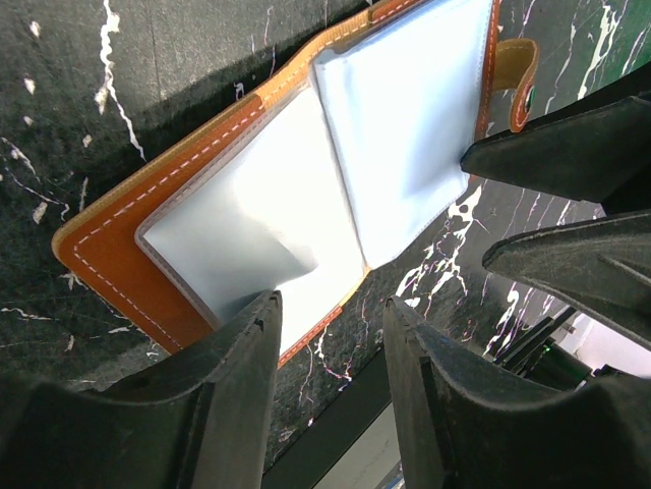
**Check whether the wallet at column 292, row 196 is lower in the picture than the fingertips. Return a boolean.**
False

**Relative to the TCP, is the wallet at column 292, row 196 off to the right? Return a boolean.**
False

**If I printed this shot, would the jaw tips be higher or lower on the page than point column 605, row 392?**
Higher

